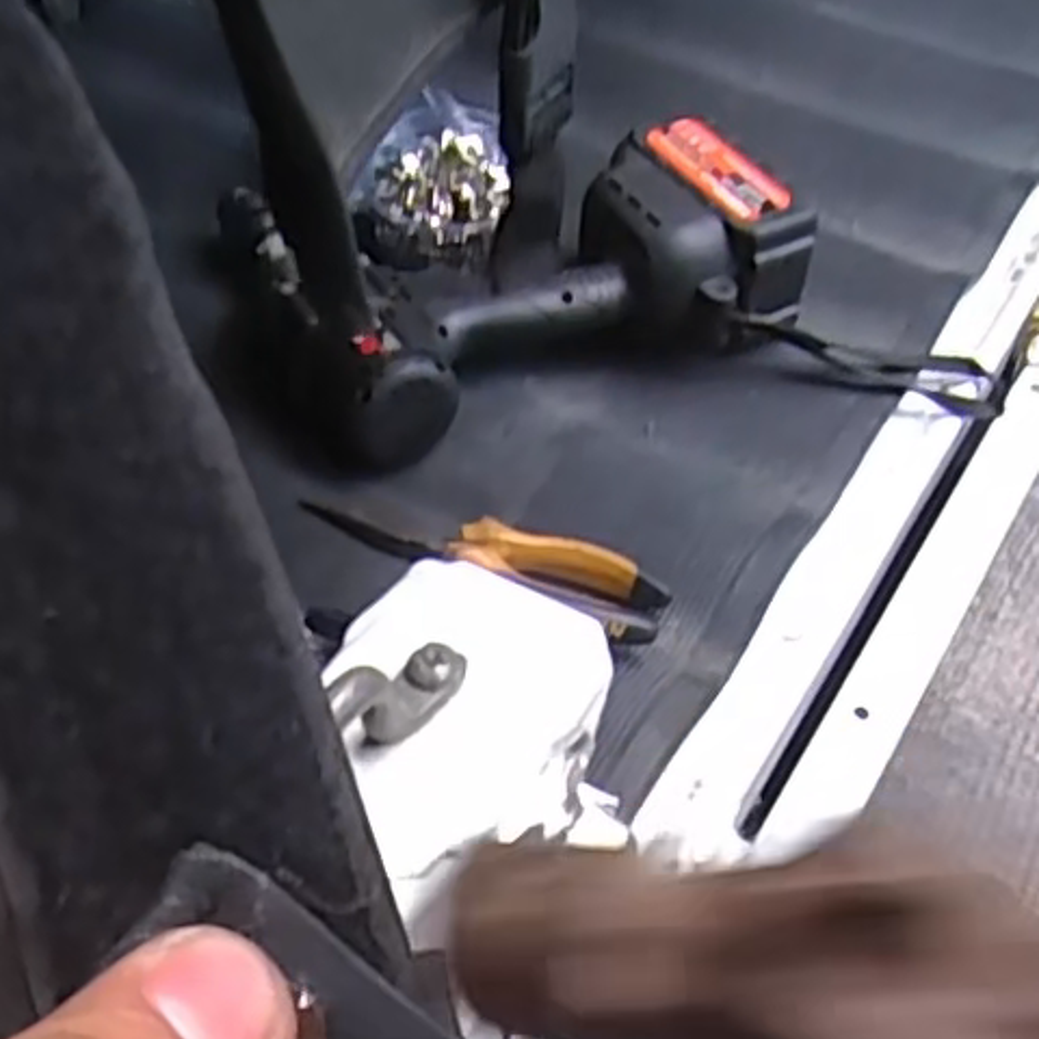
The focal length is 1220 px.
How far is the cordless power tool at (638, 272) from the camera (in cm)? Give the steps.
Opposite edges: (268, 338), (814, 247)
True span across the line of sight ≈ 28.3 cm
Span in the image = √((814 − 268)² + (338 − 247)²) = 554 px
Distance from the camera = focal length × true span ÷ span in the image = 1220 × 28.3 ÷ 554 = 62.3 cm
